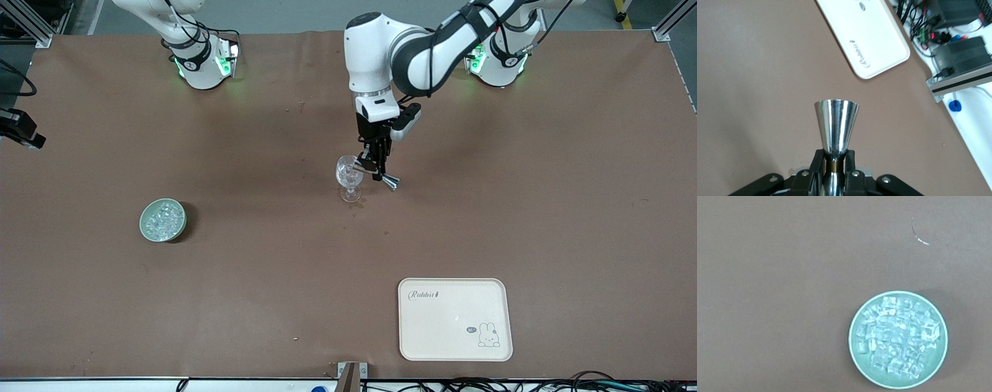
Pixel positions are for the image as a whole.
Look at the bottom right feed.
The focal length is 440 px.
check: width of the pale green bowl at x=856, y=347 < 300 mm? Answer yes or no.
yes
